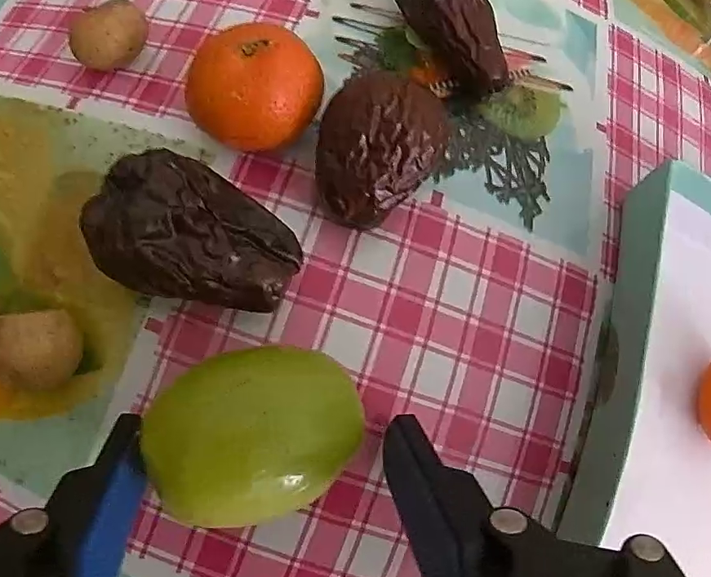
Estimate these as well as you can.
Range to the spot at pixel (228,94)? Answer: Looks like 12.0cm.
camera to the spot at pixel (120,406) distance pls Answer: Somewhere near 12.0cm.
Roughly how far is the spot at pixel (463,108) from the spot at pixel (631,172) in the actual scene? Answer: I get 7.2cm.
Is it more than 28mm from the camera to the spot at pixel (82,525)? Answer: yes
